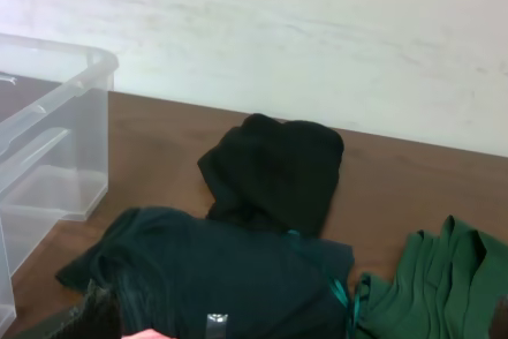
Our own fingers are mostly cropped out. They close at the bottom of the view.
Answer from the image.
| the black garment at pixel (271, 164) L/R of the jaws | left |
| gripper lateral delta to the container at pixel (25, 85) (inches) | left: 10.2 |
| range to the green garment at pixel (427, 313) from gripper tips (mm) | 187 |
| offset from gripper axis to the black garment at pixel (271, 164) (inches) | left: 1.4, down: 2.3 |
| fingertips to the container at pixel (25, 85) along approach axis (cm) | 27.3 |
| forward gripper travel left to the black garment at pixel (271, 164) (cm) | 26.6 |
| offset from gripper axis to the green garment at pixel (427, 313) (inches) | right: 3.3, down: 4.4 |
